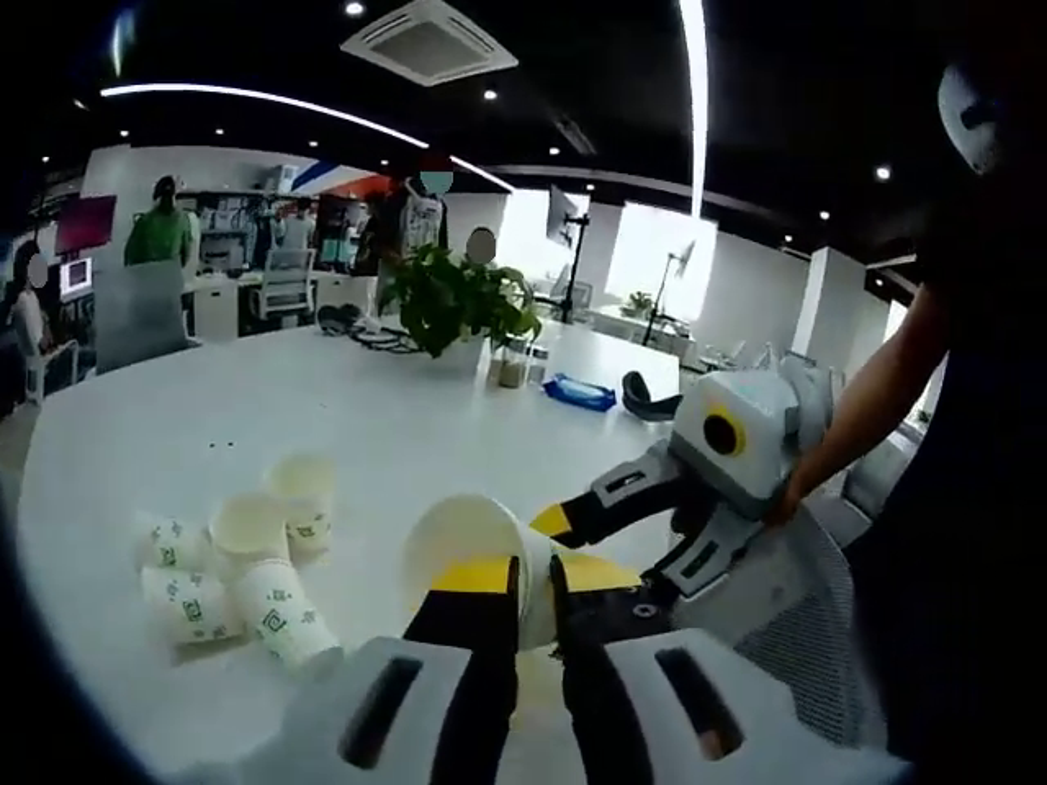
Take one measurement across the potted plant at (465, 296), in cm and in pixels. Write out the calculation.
True span ~ 20.4 cm
Edges: (451, 345), (475, 263)
Span in pixels = sqrt((475 - 451)**2 + (345 - 263)**2) = 85 px
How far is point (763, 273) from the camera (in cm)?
448.6
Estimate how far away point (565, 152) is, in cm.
440.5
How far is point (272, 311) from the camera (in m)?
2.209
